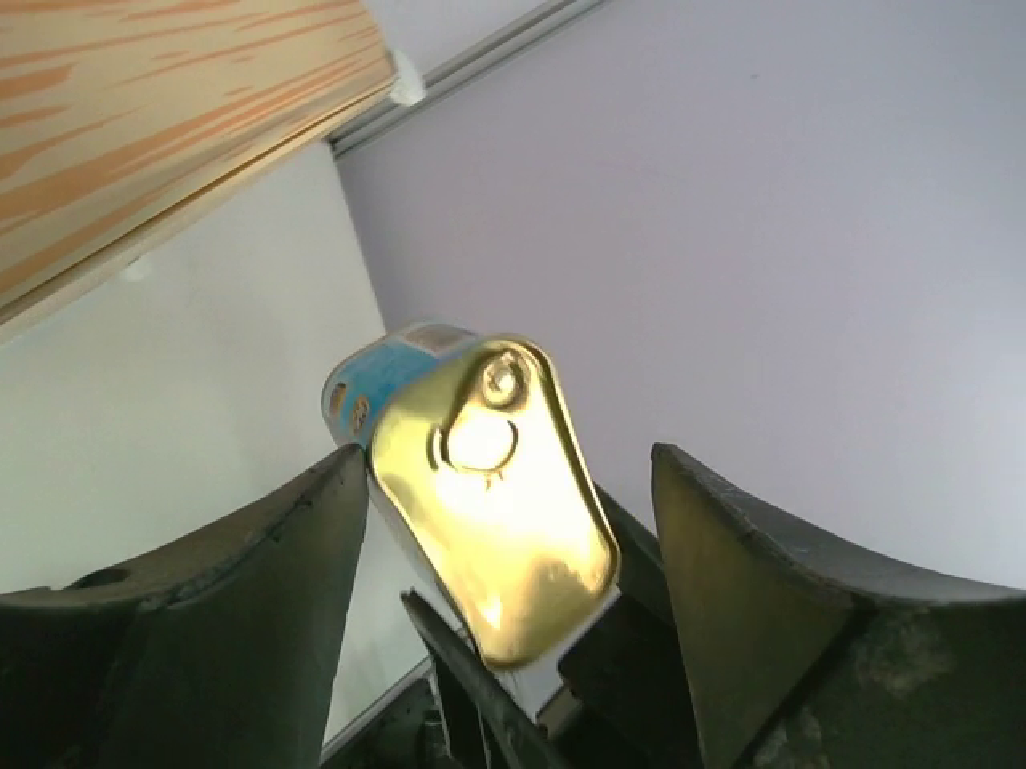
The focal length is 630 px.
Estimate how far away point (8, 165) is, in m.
0.162
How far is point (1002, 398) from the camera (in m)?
0.681
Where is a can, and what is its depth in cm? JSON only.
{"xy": [483, 489], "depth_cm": 16.7}
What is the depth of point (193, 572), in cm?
7.7
